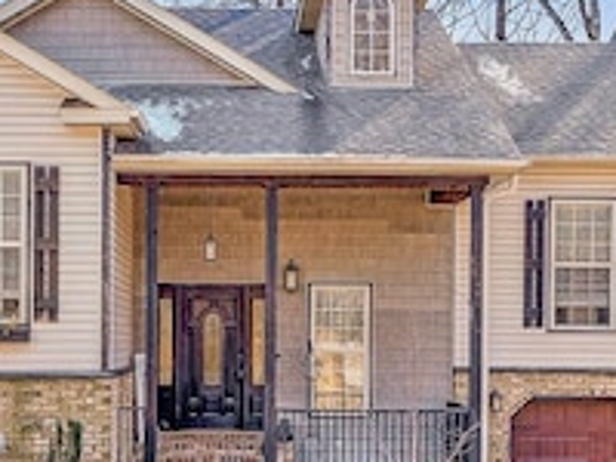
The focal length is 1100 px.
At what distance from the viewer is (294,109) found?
1525 cm

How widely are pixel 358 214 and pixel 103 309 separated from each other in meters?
5.07

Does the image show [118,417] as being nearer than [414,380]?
Yes

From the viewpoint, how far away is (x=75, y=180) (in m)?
13.2

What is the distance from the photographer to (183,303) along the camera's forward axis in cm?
1689

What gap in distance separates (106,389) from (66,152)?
2.86 m

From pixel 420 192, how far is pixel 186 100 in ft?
12.3

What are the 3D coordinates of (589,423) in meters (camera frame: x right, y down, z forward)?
(4.11, 2.81, 15.77)

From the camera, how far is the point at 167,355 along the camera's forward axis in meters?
16.9

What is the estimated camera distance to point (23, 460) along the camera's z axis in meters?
12.9

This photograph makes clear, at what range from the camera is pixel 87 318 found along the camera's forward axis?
13.1 meters

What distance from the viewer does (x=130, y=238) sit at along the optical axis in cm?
1598

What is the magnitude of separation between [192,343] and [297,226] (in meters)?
2.41

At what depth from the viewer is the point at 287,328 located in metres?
16.7

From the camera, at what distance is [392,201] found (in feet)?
55.4

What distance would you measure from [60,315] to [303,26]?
7.23m

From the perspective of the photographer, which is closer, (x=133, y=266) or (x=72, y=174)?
(x=72, y=174)

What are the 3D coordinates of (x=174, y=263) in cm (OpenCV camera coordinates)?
(-204, 51, 1693)

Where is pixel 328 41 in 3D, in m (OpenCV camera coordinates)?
(0.30, -2.74, 16.39)

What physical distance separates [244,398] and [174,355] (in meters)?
1.27

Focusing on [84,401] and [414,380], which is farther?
[414,380]
